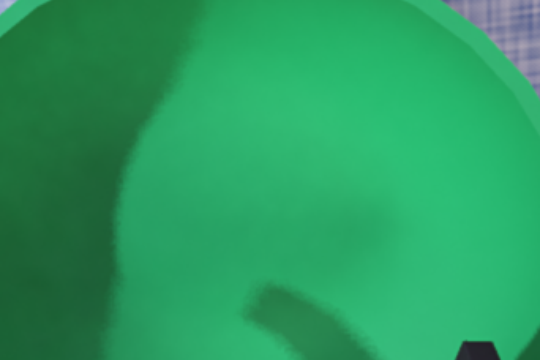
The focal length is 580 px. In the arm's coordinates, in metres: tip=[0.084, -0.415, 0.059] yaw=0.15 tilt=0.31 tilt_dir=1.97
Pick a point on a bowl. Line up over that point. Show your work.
Bowl: at (243, 223)
Spot straight below the gripper: (233, 239)
Gap right in the image ≈ 0.003 m
Gap up in the image ≈ 0.005 m
Image right, in the arm's axes = (cos(yaw), sin(yaw)) = (cos(0.15), sin(0.15)) = (0.989, 0.149)
Image up, in the arm's axes = (-sin(yaw), cos(yaw)) = (-0.149, 0.989)
Move = gap right * image right + gap up * image up = 0.003 * (0.989, 0.149) + 0.005 * (-0.149, 0.989) = (0.002, 0.005) m
Target = tip + move = (0.084, -0.415) + (0.002, 0.005) = (0.086, -0.410) m
Length of the move = sqrt(0.002^2 + 0.005^2) = 0.005 m
Lined up before the move (within 0.02 m)? 0.005 < 0.02, so yes
